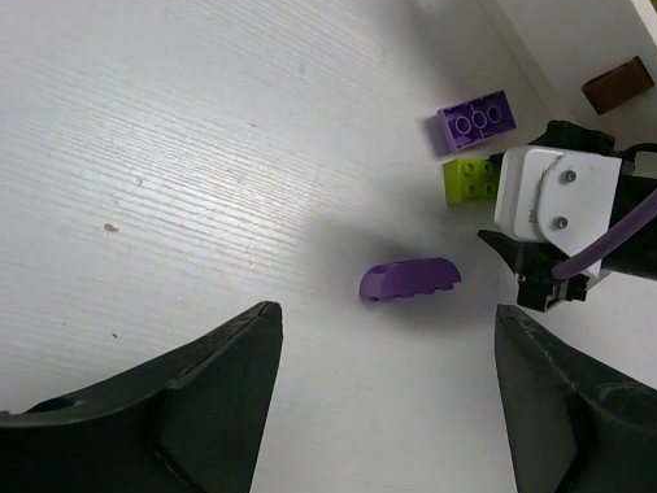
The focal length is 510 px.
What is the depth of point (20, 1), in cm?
25.8
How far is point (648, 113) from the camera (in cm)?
30.5
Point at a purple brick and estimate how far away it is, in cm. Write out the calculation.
Position in the image: (484, 117)
Edge pixels: (471, 102), (484, 140)
Apparent size = √((484 − 471)² + (140 − 102)²) = 40 px
True size ≈ 2.9 cm
Depth = focal length × true size ÷ apparent size = 510 × 2.9 ÷ 40 = 37.0 cm
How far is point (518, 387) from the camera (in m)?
0.116
